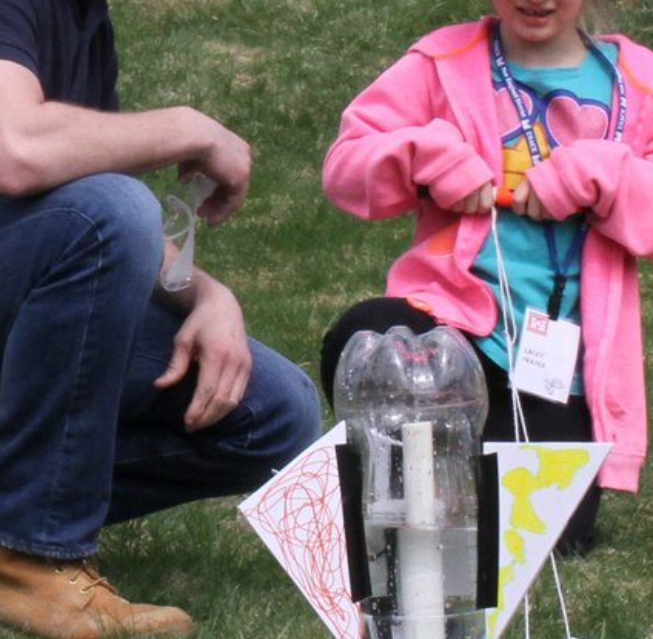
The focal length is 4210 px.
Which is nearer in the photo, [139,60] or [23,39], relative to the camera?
[23,39]

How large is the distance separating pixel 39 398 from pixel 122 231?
1.06ft

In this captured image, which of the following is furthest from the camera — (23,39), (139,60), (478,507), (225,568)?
(139,60)

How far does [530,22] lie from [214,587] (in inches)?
55.9

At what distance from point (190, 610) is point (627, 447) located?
1.22 meters

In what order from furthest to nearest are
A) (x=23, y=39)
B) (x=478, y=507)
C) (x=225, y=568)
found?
(x=225, y=568) > (x=23, y=39) > (x=478, y=507)

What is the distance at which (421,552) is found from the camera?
386cm

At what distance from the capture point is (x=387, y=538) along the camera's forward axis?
4012mm

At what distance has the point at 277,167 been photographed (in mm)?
18116

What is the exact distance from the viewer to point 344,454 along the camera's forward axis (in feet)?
13.0

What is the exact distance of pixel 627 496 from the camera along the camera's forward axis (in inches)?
382

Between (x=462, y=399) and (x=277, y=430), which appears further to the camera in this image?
(x=277, y=430)

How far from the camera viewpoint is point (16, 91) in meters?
6.84

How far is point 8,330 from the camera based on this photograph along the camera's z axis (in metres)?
7.22

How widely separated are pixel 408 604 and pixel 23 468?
338cm

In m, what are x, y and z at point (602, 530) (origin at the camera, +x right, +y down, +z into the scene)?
(0.60, 0.46, 9.15)

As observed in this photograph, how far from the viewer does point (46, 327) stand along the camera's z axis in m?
7.04

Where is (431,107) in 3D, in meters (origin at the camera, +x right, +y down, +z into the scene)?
(0.22, -0.45, 8.85)

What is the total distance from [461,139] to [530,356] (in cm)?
53

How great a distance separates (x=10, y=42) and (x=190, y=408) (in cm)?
105

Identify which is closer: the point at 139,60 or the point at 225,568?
the point at 225,568

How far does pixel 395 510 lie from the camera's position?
12.9 feet

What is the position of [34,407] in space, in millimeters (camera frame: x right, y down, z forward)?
(-493, 148, 7123)
